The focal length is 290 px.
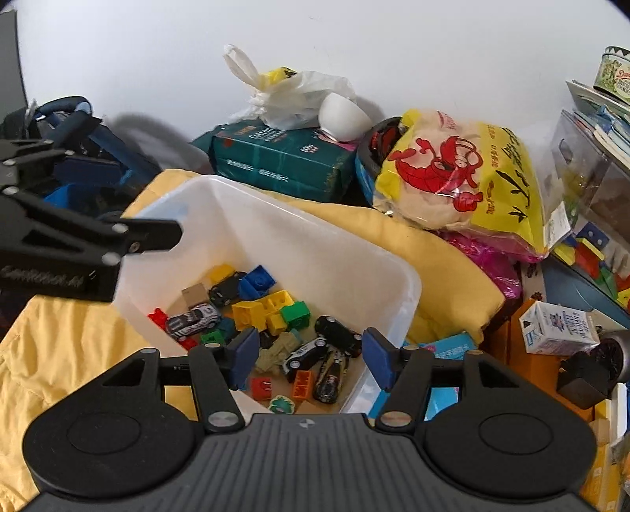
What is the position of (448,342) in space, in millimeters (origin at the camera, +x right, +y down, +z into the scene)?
(150, 86, 291)

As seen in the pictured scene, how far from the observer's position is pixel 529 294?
414mm

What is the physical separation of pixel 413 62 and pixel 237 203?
1.369ft

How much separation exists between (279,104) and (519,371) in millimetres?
545

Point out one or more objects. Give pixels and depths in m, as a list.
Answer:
- white plastic bin (221, 220): 0.345 m

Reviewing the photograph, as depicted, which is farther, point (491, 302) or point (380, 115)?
point (380, 115)

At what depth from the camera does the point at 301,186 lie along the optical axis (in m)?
0.49

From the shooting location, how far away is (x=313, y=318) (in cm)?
35.9

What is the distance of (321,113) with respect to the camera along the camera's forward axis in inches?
18.98

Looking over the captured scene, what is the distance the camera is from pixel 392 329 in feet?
0.70

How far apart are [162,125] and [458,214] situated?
0.91 m

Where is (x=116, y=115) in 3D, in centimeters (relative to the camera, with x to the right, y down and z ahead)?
(-74.6, -56.8, 82.9)

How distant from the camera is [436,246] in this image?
364 mm

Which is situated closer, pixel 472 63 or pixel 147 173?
pixel 472 63

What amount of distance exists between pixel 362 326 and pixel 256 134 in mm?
401

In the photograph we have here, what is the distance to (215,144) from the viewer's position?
517mm

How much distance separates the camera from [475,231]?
339mm

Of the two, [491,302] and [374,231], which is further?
[374,231]
